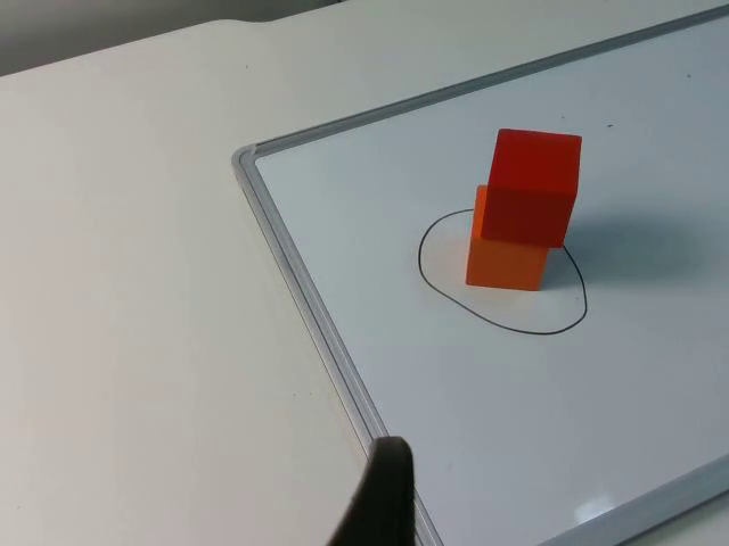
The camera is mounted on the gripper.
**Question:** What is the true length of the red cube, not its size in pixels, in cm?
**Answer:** 6.9cm

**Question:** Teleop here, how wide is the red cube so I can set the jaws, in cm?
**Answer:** 4.9cm

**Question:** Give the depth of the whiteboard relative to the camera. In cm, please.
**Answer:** 41.2cm

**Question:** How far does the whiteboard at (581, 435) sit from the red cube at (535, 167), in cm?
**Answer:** 15.9cm

